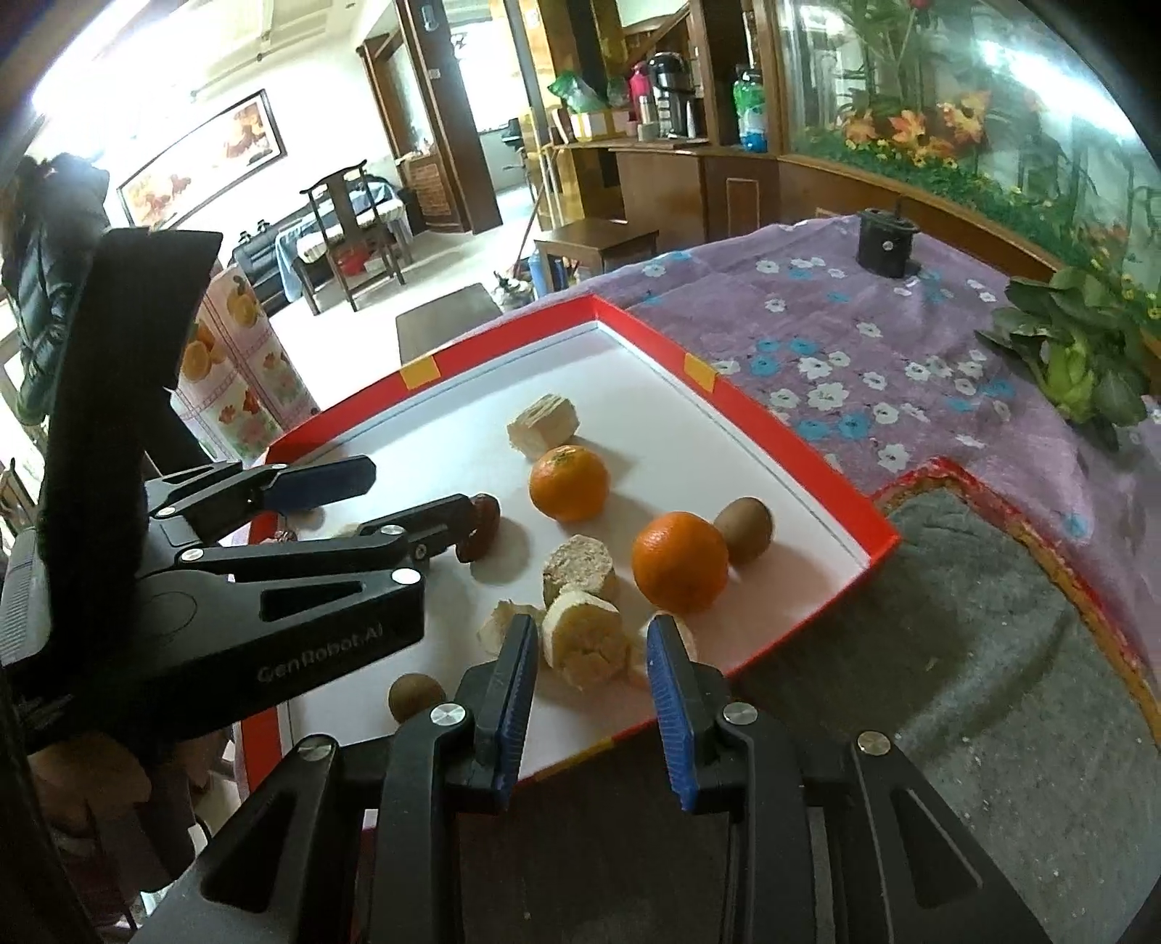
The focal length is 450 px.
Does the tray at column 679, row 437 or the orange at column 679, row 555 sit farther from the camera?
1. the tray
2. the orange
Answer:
1
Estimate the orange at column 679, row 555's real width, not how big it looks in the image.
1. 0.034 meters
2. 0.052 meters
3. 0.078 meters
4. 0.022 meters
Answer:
1
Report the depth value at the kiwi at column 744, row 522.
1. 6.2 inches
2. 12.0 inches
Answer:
1
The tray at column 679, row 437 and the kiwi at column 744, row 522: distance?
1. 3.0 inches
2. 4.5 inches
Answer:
1
